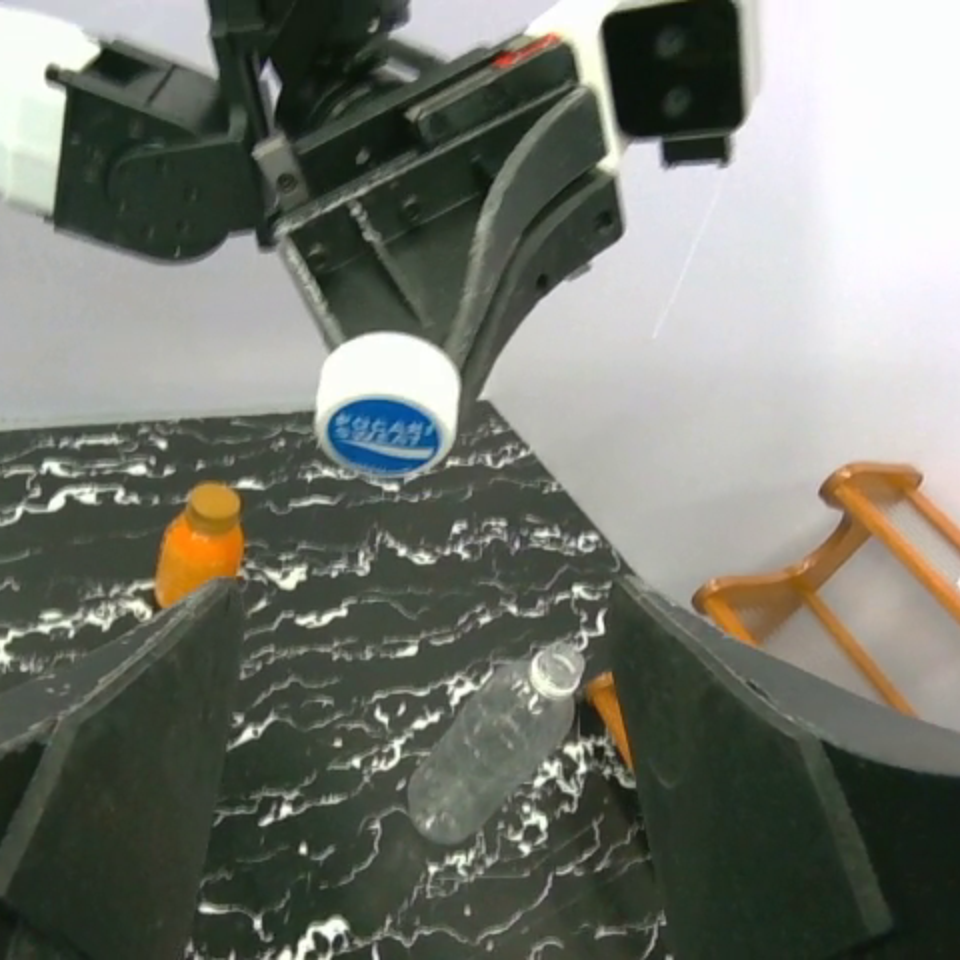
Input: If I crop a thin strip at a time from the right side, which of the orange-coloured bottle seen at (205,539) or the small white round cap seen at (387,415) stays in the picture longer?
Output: the orange-coloured bottle
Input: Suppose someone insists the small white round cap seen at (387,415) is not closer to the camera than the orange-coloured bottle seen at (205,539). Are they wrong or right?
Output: wrong
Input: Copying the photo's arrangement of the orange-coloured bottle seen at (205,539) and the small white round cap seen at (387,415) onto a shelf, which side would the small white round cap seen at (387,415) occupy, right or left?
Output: right
